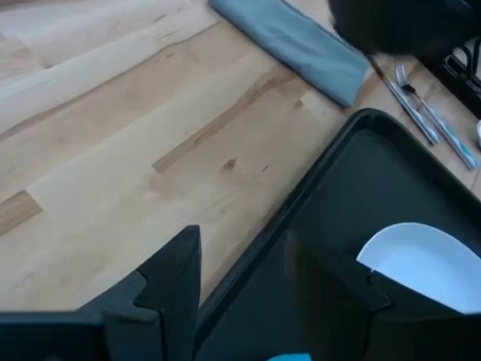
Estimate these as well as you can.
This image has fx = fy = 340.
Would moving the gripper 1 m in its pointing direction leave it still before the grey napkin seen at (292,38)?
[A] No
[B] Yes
A
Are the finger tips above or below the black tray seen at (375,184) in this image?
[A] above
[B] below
B
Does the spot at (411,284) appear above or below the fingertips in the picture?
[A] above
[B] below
B
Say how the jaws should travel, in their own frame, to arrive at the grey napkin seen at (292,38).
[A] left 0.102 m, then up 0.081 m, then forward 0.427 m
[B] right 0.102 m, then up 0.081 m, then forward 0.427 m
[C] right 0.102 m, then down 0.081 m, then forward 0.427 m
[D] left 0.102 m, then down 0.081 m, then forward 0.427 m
B
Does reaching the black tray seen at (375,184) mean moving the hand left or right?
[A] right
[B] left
A
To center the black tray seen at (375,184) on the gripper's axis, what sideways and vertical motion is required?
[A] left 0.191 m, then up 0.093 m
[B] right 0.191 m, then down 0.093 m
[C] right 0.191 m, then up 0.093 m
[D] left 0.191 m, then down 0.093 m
B
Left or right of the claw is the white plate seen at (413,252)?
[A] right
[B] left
A
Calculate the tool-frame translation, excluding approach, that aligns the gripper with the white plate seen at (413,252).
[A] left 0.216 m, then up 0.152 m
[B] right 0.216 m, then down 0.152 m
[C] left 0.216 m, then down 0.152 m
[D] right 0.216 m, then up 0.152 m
B
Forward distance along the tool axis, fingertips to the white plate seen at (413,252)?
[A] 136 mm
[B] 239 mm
B
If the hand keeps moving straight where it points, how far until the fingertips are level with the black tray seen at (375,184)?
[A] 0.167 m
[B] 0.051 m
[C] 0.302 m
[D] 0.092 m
C
